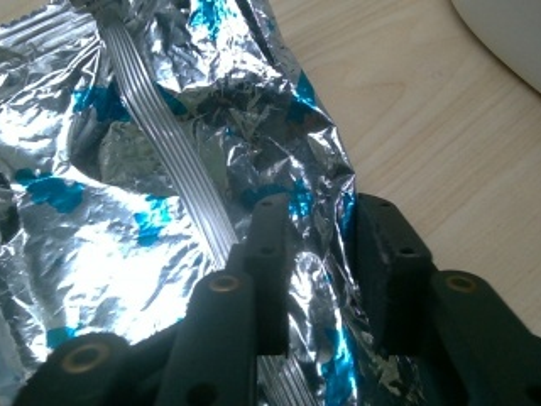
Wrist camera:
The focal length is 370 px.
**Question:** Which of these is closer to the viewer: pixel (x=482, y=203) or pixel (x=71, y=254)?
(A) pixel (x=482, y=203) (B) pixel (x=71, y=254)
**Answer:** (B) pixel (x=71, y=254)

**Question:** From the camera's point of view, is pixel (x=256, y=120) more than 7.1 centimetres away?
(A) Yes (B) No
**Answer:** (A) Yes

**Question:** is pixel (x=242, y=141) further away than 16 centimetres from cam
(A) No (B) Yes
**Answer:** (A) No

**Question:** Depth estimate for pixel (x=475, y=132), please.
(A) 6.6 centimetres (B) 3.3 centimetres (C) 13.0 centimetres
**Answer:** (C) 13.0 centimetres

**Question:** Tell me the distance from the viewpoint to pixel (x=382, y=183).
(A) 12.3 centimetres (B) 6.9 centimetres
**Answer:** (A) 12.3 centimetres

